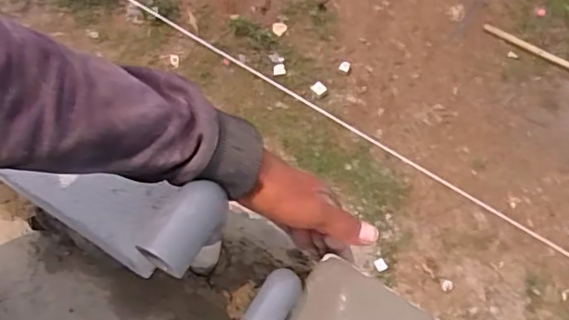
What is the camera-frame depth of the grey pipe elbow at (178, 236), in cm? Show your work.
Opposite edges: (222, 190), (156, 268)
Actual size across the line of sight: about 7.6 cm
Size in pixels = sqrt((222 - 156)^2 + (268 - 190)^2) = 102 px
Focal length: about 560 px
Depth = focal length * actual size / size in pixels = 560 * 7.6 / 102 = 41.7 cm
